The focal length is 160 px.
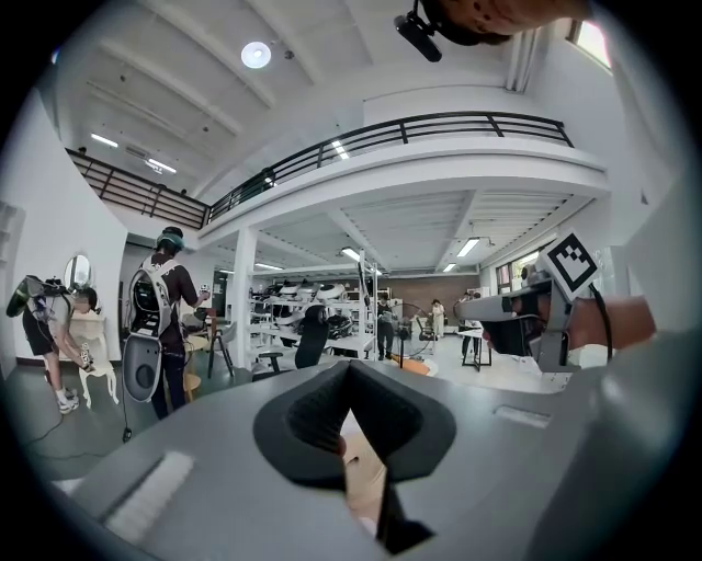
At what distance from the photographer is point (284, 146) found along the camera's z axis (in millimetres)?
4253

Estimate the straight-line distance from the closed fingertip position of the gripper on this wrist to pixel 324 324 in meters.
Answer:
1.338

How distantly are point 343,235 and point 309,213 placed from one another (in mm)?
1475

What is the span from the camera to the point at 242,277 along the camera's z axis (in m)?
2.360

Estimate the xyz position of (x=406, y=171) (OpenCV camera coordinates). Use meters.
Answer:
(0.584, -1.121, 1.494)

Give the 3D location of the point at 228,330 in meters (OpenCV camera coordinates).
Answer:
(-1.806, 0.768, 2.083)

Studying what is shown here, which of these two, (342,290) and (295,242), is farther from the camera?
(295,242)

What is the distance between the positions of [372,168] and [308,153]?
1.560m

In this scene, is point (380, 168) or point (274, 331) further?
point (274, 331)

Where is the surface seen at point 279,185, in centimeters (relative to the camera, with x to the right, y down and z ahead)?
(-101.2, -133.5, 207.3)

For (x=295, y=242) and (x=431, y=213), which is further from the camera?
(x=295, y=242)

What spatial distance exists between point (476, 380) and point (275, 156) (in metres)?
8.088

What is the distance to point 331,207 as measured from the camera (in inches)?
79.13

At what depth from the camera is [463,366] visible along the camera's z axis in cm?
298.5

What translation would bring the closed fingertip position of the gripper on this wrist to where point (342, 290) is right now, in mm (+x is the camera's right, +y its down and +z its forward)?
(-100, 97, 1948)

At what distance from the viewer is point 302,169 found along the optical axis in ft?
7.795

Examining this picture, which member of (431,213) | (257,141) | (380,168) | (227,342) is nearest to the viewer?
(380,168)

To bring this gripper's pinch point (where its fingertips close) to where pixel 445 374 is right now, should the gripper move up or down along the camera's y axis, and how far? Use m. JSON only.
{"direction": "down", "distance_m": 1.855}

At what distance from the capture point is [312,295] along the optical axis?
200.0 centimetres

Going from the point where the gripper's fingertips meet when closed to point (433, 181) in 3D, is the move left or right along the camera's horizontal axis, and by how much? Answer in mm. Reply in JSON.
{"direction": "right", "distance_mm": 824}

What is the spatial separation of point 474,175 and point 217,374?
399.6 cm

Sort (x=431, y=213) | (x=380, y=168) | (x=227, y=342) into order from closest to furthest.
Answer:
(x=380, y=168)
(x=227, y=342)
(x=431, y=213)

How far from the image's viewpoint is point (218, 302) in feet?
16.246

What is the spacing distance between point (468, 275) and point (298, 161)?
5.833m

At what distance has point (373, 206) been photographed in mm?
2429

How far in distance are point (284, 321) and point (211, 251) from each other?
3987 millimetres

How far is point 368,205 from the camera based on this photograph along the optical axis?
239.7 centimetres
